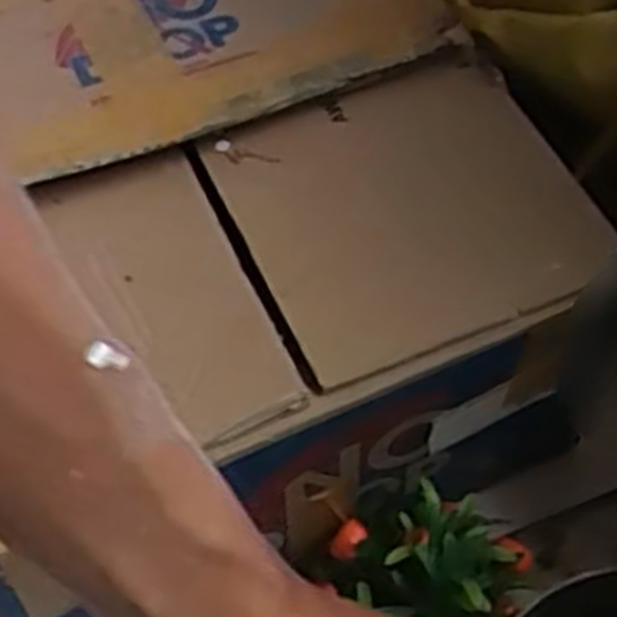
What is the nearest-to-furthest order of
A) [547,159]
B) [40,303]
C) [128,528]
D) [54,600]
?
1. [40,303]
2. [128,528]
3. [54,600]
4. [547,159]

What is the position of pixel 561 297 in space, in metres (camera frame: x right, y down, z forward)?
(0.137, -0.006, 0.571)

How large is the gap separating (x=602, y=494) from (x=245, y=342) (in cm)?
30.5

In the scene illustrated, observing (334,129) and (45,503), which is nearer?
(45,503)

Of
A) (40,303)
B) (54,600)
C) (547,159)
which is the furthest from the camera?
(547,159)

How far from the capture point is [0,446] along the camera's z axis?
0.786 feet

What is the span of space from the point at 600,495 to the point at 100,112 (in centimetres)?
41.7

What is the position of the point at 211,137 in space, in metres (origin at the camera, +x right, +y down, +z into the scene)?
(-0.059, -0.104, 0.640)

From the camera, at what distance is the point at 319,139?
65.0 centimetres

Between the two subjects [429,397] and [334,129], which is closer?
[429,397]

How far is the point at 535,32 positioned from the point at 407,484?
0.33 m

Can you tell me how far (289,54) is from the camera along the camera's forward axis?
2.215ft

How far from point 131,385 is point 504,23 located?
0.57m

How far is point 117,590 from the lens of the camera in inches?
10.47

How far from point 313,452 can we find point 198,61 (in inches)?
10.70

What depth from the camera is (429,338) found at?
1.845 ft

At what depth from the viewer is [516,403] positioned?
0.64 metres

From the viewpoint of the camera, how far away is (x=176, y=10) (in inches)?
27.94

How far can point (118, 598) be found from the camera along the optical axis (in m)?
0.27

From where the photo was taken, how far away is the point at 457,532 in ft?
2.07

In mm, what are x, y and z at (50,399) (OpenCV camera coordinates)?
(-58, 20, 240)

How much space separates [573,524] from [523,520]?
1.34 inches

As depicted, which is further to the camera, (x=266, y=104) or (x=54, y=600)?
(x=266, y=104)
